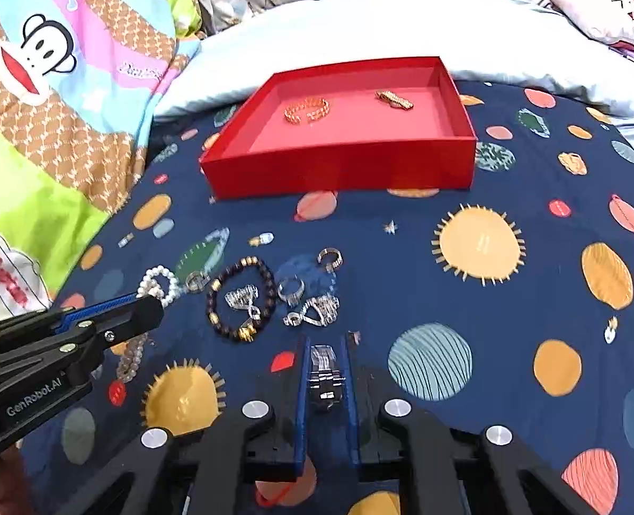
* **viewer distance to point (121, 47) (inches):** 22
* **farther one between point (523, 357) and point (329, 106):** point (329, 106)
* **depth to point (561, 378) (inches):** 6
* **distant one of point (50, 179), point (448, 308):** point (50, 179)
